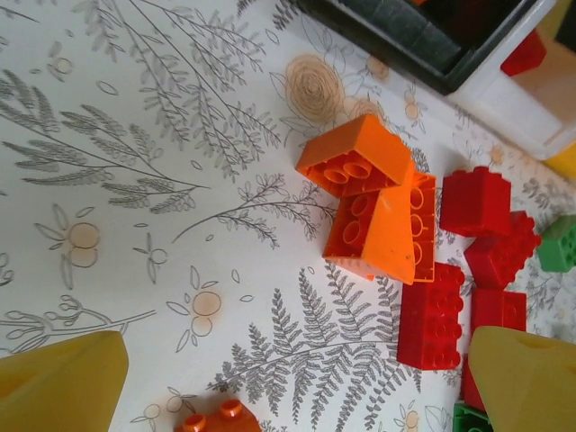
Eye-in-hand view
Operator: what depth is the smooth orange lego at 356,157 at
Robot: roughly 16.1cm
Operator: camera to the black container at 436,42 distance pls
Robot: roughly 19.3cm
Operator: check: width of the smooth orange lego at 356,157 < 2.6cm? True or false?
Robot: false
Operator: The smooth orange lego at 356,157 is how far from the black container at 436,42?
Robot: roughly 9.2cm
